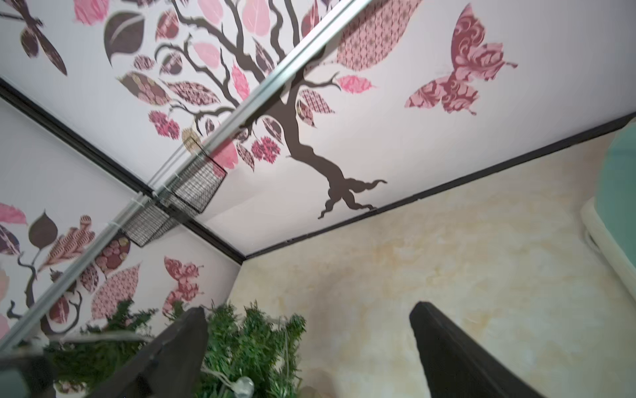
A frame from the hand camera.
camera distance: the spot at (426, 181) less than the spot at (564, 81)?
No.

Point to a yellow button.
Not in view.

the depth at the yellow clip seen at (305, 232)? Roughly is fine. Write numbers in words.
No yellow clip visible.

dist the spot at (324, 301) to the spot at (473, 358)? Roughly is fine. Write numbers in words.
Twenty-two inches.

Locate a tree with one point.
(254, 340)

